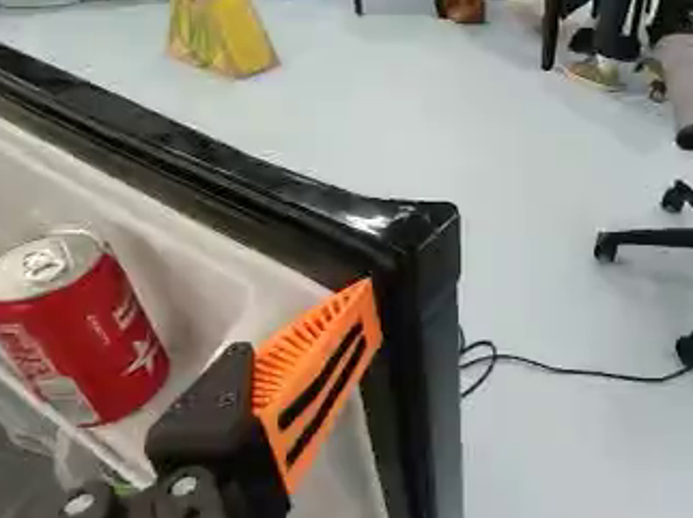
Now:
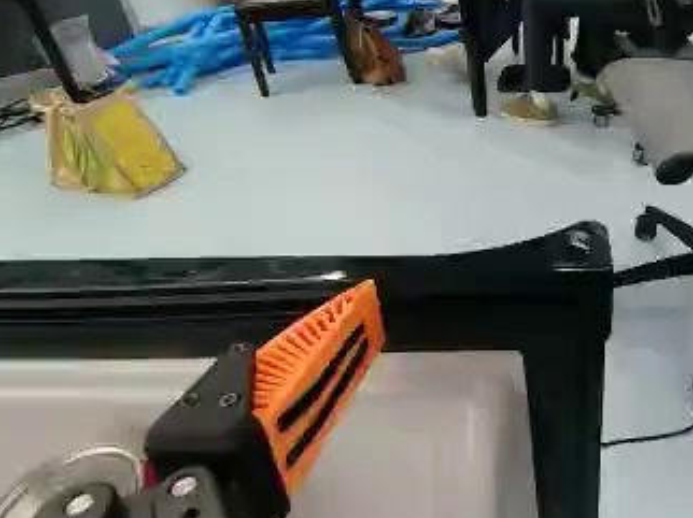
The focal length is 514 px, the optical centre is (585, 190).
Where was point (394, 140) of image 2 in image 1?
[463, 76]
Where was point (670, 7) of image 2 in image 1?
out of view
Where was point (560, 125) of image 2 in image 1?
[619, 93]
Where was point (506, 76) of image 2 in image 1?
[580, 37]
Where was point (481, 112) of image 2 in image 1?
[546, 66]
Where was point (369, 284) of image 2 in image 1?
moved
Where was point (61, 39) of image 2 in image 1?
out of view
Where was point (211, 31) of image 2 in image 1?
out of view
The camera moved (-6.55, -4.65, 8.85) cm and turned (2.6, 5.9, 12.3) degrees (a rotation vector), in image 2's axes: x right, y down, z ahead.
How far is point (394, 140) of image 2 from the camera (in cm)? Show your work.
Match in image 1: (463, 76)
Lens distortion: small
With the camera's turn undone = (463, 76) rotated by (-2.6, -5.9, -12.3) degrees = (387, 132)
Disparity in y = 132 − 140 = -8 px, too small to triangulate
Depth by eye ≈ 213.4 cm
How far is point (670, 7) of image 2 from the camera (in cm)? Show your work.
Match in image 1: out of view, so can't triangulate
Depth by eye ≈ 171.5 cm
